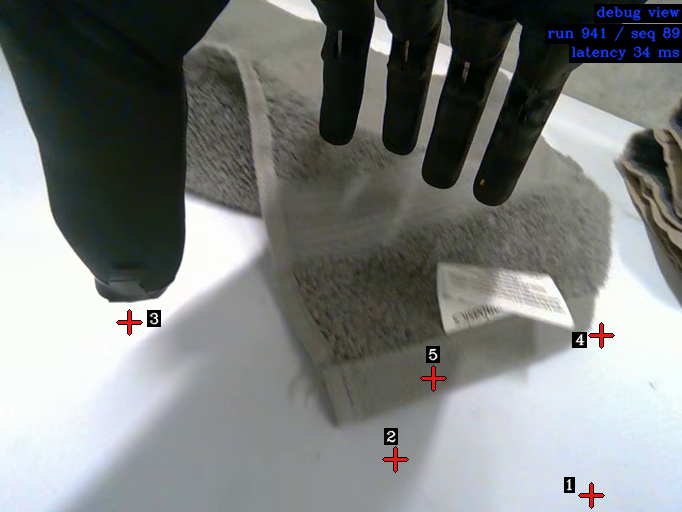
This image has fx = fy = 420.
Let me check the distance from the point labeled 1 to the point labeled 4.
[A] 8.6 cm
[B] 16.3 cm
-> [A] 8.6 cm
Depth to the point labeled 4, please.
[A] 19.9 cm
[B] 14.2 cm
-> [A] 19.9 cm
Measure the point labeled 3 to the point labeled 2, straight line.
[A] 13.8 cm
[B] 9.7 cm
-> [B] 9.7 cm
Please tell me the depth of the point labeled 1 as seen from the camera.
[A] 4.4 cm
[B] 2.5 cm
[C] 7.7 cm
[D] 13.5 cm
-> [D] 13.5 cm
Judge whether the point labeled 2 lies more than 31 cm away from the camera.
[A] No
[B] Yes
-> [A] No
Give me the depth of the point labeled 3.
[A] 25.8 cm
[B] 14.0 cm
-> [B] 14.0 cm
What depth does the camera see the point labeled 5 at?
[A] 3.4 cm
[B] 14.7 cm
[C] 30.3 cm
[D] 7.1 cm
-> [B] 14.7 cm
